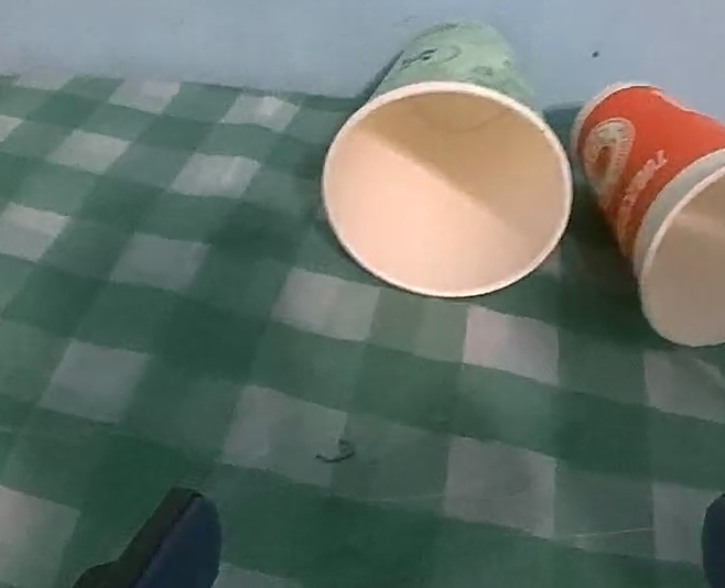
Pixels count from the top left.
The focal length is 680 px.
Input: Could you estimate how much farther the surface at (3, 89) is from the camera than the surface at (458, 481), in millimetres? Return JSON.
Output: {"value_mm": 144}
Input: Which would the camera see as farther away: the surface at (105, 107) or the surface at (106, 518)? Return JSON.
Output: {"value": "surface at (105, 107)"}
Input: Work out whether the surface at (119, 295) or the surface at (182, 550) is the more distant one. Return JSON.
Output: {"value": "surface at (119, 295)"}
